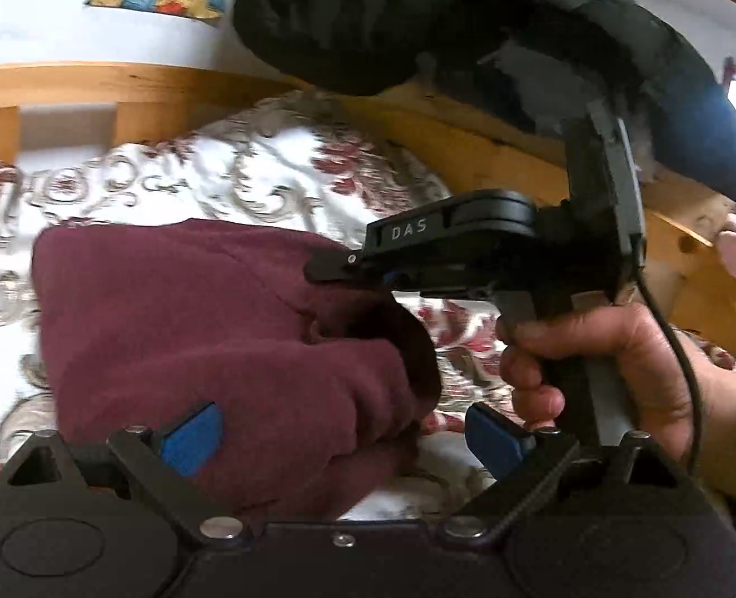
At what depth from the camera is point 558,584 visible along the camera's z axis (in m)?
0.043

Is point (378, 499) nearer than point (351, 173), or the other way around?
point (378, 499)

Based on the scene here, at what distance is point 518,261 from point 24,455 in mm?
195

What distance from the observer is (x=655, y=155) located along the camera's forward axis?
0.375 meters

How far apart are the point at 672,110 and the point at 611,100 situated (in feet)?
0.250

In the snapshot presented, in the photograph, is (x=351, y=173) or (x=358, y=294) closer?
(x=358, y=294)

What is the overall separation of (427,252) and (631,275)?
3.65 inches

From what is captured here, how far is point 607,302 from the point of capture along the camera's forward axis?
0.551 ft

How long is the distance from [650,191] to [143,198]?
1.982 feet

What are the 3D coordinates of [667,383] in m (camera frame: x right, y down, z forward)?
(0.134, 0.036, 0.147)

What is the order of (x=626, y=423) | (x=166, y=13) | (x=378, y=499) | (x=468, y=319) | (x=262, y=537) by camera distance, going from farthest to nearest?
(x=166, y=13), (x=468, y=319), (x=378, y=499), (x=626, y=423), (x=262, y=537)

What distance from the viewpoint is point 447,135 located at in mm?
578

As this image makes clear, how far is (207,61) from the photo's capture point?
561 millimetres

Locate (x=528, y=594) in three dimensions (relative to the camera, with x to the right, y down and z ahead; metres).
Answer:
(0.022, 0.039, 0.042)

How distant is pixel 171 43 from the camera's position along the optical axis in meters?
0.499

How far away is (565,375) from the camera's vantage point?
0.576ft

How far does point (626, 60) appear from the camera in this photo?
12.22 inches

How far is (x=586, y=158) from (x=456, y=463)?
0.206 metres

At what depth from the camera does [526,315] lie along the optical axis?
19.4cm

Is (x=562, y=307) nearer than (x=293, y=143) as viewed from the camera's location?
Yes

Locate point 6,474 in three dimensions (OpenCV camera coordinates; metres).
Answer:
(-0.078, 0.038, 0.058)

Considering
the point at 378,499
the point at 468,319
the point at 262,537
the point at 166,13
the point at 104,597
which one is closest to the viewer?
the point at 104,597

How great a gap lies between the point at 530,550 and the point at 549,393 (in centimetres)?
13.5
